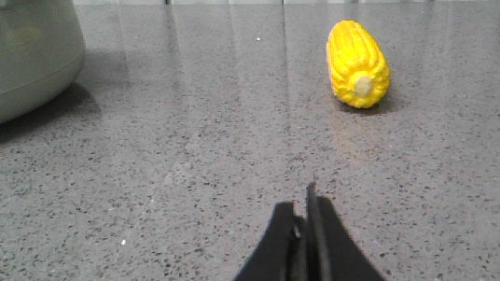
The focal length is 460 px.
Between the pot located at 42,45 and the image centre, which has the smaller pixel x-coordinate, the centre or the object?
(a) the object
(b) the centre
a
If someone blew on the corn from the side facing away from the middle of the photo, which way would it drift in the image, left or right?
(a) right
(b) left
b
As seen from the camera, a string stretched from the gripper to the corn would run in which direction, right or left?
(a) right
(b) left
a
